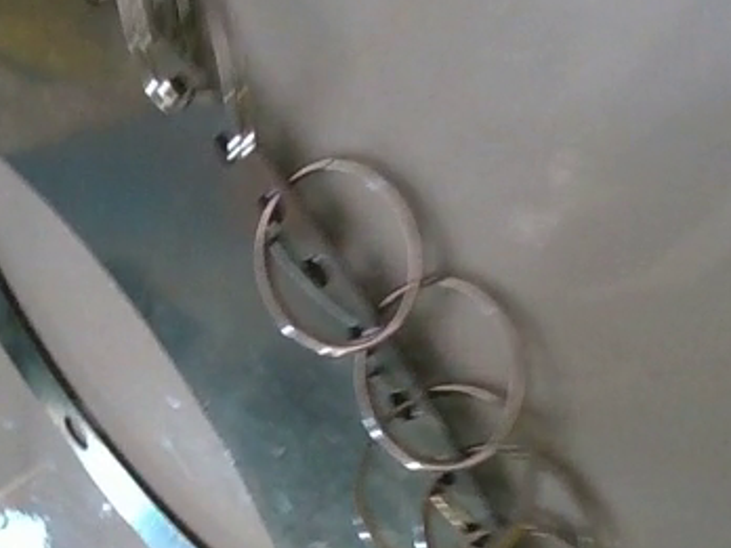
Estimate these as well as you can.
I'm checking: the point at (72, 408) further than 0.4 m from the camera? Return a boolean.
false
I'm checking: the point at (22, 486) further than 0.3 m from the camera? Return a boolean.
false
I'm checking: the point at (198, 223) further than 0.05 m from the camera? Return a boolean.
true
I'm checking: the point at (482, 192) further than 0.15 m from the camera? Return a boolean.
false
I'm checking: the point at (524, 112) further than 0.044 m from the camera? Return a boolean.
true
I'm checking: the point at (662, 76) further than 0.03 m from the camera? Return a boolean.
true
